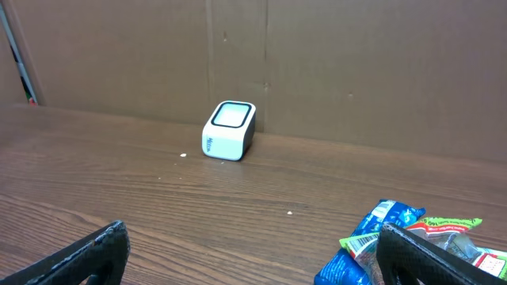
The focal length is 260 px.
Quick one: lateral offset from the jaws to the printed barcode @ (356,245) in centimeters? Tell me briefly.
11.3 cm right, approximately.

tcp to the printed barcode @ (356,245) along the approach axis, how far
Report lengths in centimeters. Answer in a sentence.
It's 13.4 cm.

Is the printed barcode @ (356,245) higher or lower than the gripper's aim point in the wrist camera, and by what distance in centimeters? Answer in a sentence.
Go 14.6 cm down.

